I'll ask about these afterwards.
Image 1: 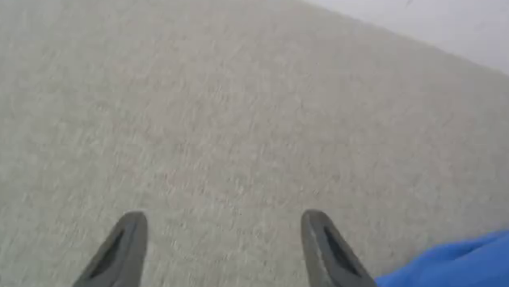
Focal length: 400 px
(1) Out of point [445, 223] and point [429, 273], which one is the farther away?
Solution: point [445, 223]
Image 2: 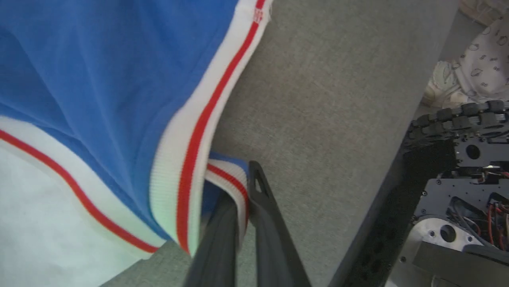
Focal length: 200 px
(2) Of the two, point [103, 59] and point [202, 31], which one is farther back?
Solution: point [202, 31]
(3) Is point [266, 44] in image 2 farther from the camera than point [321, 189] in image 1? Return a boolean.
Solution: false
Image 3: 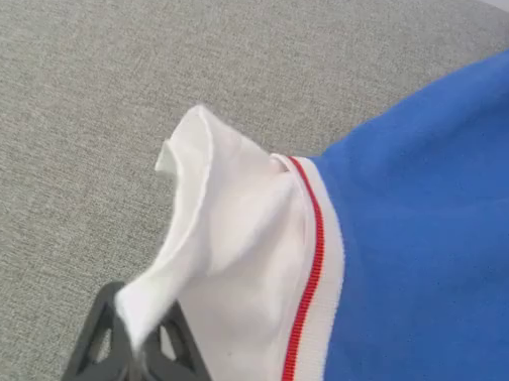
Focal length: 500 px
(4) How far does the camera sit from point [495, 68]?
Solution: 269 mm
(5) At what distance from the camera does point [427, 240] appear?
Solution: 211 mm
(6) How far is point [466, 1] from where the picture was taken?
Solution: 401 mm
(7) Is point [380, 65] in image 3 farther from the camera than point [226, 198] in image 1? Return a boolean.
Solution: true
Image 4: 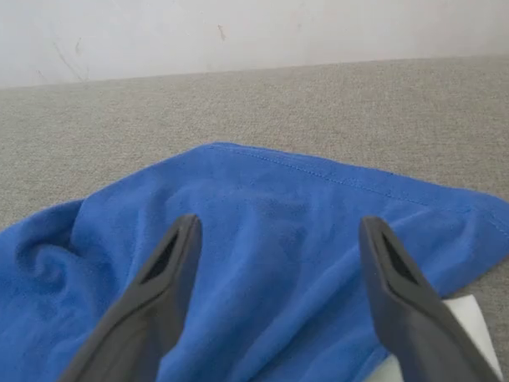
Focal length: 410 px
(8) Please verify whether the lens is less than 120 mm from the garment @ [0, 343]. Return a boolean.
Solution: false
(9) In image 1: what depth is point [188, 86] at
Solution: 271 mm
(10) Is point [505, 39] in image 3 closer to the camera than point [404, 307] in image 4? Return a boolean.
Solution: false
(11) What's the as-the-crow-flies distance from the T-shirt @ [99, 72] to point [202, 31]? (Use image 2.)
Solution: 65 mm
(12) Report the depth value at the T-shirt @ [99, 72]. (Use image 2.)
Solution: 104 mm
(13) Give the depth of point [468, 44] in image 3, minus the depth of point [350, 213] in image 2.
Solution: 208 mm
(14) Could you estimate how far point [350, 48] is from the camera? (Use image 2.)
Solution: 147 mm
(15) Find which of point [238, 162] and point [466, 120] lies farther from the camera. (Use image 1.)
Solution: point [466, 120]
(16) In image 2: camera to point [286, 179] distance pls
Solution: 129 mm
